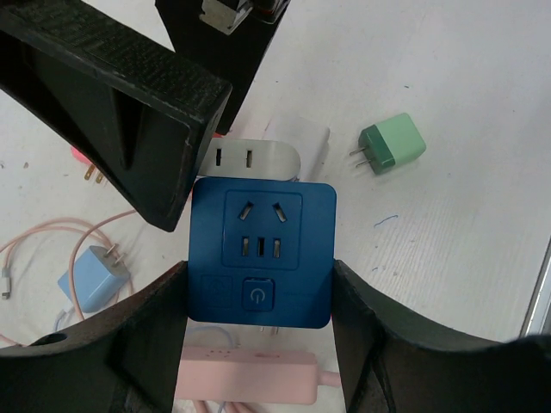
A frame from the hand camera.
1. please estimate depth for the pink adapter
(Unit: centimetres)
22.8 cm
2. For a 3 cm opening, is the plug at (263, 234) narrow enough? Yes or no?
no
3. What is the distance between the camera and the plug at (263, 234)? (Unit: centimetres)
13.3 cm
